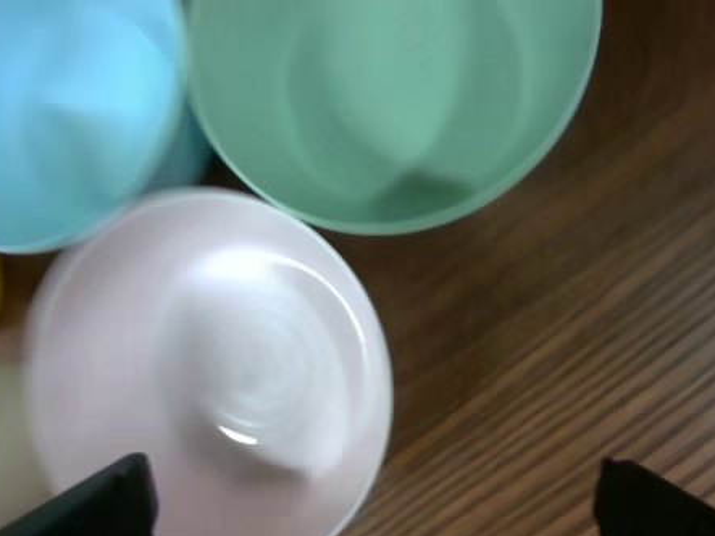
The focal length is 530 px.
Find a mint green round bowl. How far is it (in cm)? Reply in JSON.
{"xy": [384, 107], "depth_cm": 19.4}
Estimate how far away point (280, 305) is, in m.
0.200
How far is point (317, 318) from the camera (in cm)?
19.7
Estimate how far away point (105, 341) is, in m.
0.187
